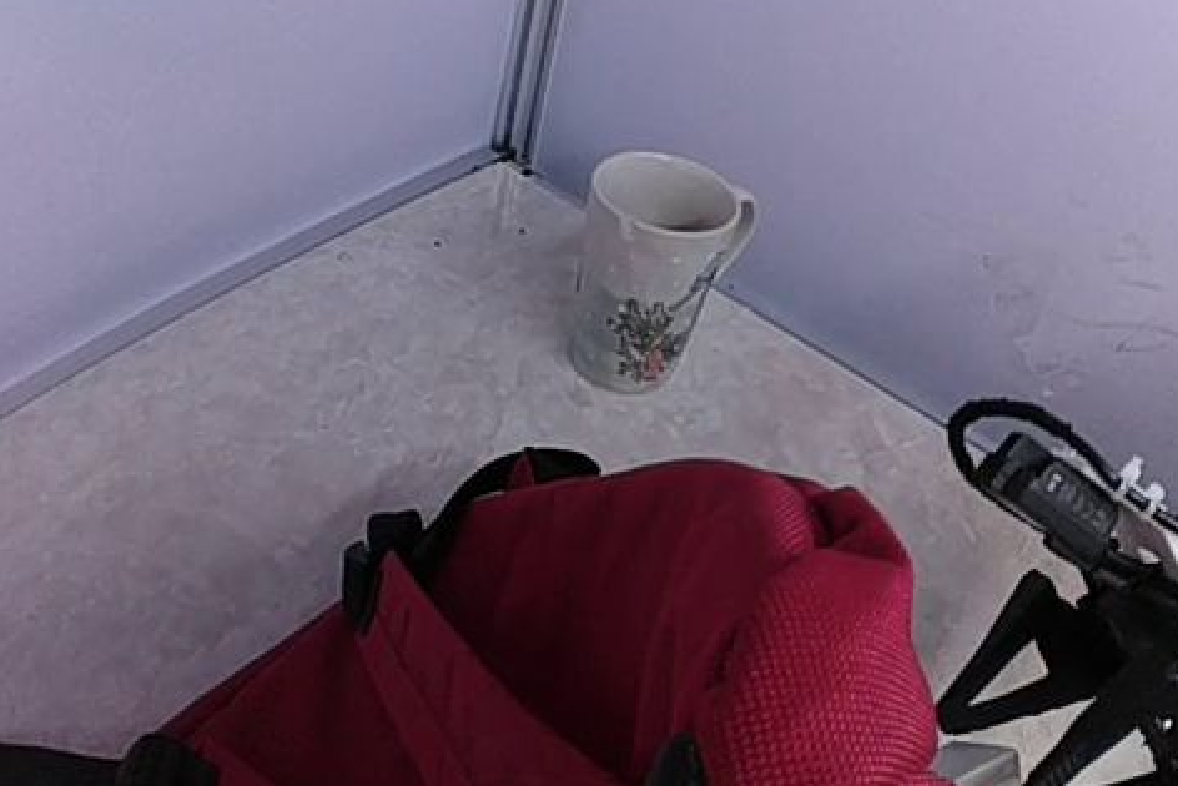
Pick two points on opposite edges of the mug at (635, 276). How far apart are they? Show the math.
Physical size ≈ 15.8 cm
Endpoints: (585, 378), (692, 164)
Size in the image = √((692 − 585)² + (378 − 164)²) = 239 px
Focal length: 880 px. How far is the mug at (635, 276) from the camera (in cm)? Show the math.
Depth = focal length × physical size ÷ size in the image = 880 × 15.8 ÷ 239 = 58.2 cm
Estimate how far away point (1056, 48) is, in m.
0.561
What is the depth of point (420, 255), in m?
0.647
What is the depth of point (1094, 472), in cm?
30.0
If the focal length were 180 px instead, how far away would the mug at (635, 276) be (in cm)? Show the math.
Depth = focal length × physical size ÷ size in the image = 180 × 15.8 ÷ 239 = 11.9 cm
